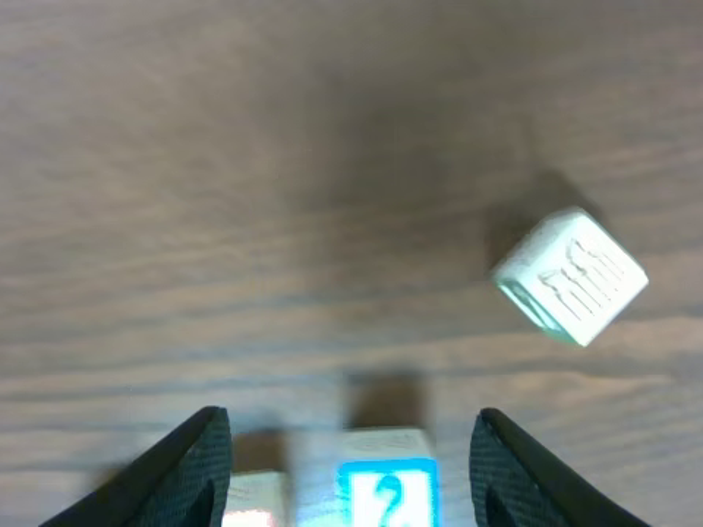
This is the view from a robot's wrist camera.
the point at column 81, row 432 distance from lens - 0.179 meters
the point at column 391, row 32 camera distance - 0.184 meters
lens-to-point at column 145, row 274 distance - 0.181 meters
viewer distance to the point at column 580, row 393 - 0.176 meters
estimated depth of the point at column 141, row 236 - 0.182 meters
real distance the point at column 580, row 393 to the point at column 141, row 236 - 0.176 meters
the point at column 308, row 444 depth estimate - 0.177 meters
